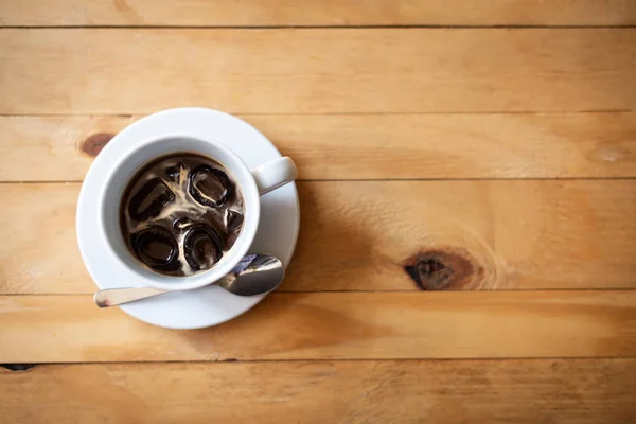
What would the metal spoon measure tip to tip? approximately 5.1 inches
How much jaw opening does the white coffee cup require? approximately 3.7 inches
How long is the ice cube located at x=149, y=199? approximately 1.2 inches
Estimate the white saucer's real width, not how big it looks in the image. approximately 5.9 inches
